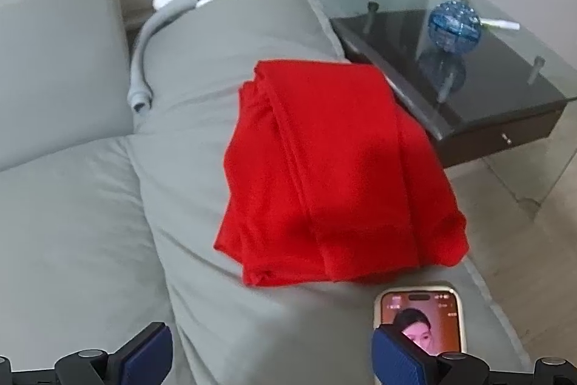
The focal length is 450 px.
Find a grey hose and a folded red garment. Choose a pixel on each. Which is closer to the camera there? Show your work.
Grey hose: at (138, 62), depth ≈ 62.8 cm
Folded red garment: at (341, 174), depth ≈ 45.0 cm
Depths: 45.0 < 62.8
Answer: folded red garment
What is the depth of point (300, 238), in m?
0.439
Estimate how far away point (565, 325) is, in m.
0.872
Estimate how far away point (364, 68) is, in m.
0.536
